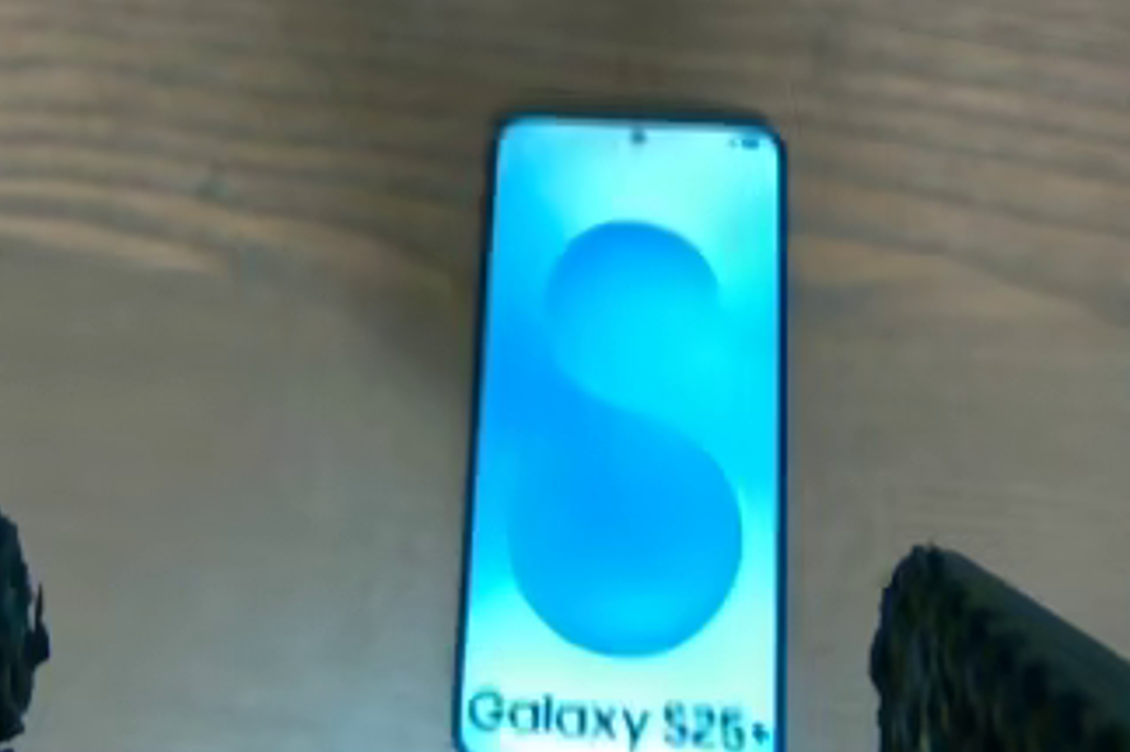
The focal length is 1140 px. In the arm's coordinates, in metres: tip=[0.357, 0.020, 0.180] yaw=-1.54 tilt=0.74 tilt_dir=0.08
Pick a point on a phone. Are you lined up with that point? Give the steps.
Phone: pixel (620, 687)
Where the gripper would land if lowered vertically: (478, 569)
Error right in the image ≈ 0.033 m
Error up in the image ≈ -0.026 m
Image right, in the arm's axes = (cos(yaw), sin(yaw)) = (cos(-1.54), sin(-1.54)) = (0.031, -1.000)
Image up, in the arm's axes = (-sin(yaw), cos(yaw)) = (1.000, 0.031)
Move = error right · image right + error up · image up = 0.033 · (0.031, -1.000) + (-0.026) · (1.000, 0.031) = (-0.025, -0.034) m
Goal = tip + move = (0.357, 0.020) + (-0.025, -0.034) = (0.332, -0.014) m
Length of the move = √((-0.025)² + (-0.034)²) = 0.042 m
Lined up (within 0.02 m)? 0.042 ≥ 0.02, so no
